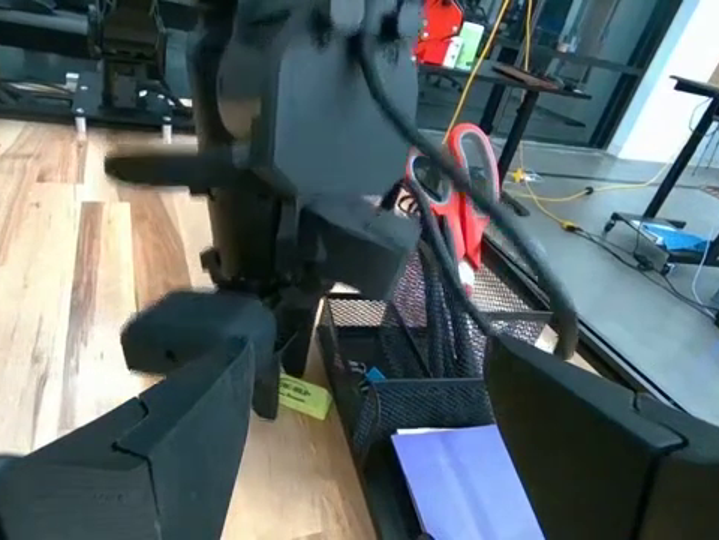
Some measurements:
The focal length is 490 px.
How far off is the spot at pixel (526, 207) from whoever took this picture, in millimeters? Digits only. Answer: 3374
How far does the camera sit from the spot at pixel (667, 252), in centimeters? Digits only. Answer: 297.1
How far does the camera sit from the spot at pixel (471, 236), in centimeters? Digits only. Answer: 32.2
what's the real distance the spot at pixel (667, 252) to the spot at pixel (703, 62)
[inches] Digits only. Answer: 126.4
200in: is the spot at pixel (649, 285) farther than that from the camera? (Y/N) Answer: N
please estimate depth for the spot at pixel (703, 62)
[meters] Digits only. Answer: 4.973
